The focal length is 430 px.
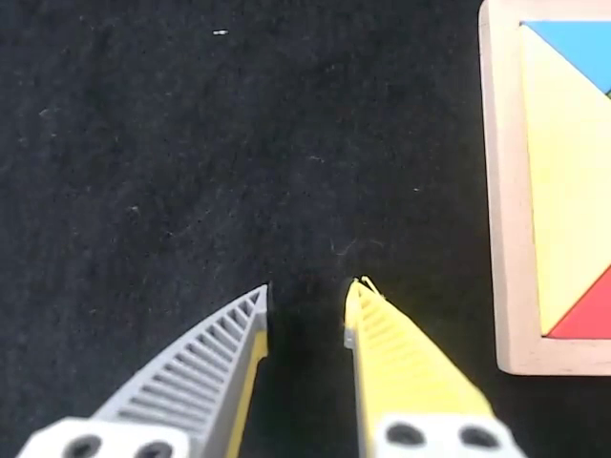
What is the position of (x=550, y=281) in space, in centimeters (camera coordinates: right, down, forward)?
(7.7, 1.7, 13.1)

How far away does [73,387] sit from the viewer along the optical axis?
134mm

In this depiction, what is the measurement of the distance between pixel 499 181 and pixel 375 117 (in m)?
0.04

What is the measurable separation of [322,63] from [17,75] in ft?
0.33

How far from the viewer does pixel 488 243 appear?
0.14m

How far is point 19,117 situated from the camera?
5.64 inches

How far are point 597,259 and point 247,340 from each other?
10.8cm

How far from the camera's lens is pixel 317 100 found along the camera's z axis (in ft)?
0.47

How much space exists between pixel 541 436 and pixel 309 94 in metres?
0.13

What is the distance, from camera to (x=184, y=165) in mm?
141

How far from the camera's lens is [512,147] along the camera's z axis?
137 mm

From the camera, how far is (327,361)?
0.13 m

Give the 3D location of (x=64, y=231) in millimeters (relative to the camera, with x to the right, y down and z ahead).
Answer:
(-73, 3, 139)

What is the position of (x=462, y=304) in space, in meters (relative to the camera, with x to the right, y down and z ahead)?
(0.052, 0.025, 0.136)

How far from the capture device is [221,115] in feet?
0.47

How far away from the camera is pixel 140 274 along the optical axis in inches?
5.41

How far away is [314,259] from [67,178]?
0.08 metres

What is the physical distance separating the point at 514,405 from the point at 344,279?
6.4 centimetres
